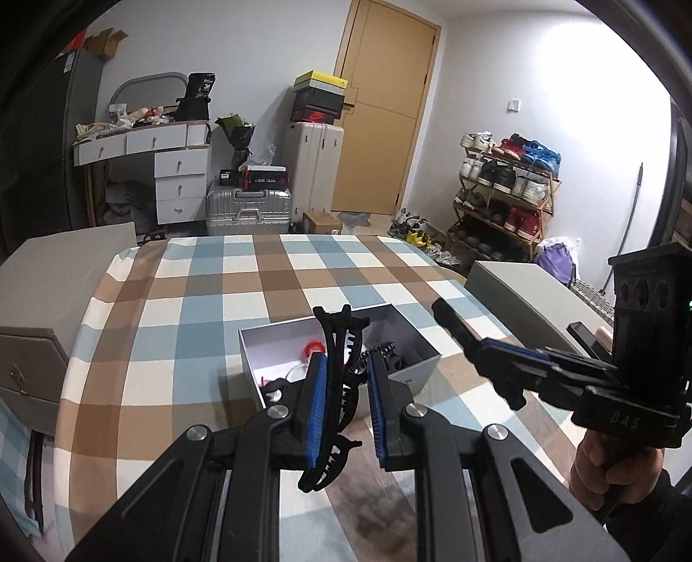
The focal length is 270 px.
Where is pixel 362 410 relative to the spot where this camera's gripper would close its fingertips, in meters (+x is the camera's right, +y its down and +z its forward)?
(0.016, 0.075, 0.107)

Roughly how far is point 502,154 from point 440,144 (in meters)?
0.936

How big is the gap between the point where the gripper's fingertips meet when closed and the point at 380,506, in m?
0.153

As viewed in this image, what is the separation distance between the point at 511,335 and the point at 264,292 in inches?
17.38

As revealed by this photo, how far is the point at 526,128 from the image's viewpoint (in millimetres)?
1208

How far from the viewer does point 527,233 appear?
1.196 meters

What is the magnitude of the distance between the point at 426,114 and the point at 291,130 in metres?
1.346

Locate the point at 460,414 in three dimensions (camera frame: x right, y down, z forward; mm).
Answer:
(133, 138, 268)

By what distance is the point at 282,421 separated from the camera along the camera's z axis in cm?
7.3

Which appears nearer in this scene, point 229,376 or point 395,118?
point 229,376

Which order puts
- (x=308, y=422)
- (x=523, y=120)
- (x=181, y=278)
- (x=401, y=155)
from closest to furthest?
(x=308, y=422)
(x=181, y=278)
(x=523, y=120)
(x=401, y=155)

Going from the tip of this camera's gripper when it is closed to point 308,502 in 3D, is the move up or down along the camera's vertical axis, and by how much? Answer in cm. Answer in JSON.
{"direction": "down", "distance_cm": 13.4}

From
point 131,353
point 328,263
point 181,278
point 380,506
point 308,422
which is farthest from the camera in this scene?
point 328,263

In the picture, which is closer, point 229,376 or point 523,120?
point 229,376

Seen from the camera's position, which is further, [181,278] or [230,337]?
[181,278]

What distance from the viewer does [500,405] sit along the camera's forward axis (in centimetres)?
28.4

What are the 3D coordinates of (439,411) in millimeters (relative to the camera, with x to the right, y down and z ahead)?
(106, 131, 270)

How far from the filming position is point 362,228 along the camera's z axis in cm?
203.4

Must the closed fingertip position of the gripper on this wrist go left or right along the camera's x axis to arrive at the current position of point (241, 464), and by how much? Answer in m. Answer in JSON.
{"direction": "left", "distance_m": 0.027}

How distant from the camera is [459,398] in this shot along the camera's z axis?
289mm

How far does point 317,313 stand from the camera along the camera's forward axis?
0.138 meters

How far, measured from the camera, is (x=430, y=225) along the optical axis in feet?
7.344

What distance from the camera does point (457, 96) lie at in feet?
5.422

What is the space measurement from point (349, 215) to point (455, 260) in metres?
1.062

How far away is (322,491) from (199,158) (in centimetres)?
164.2

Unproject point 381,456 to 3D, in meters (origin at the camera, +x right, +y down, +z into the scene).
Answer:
(0.010, 0.046, 0.065)

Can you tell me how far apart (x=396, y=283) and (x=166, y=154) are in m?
1.491
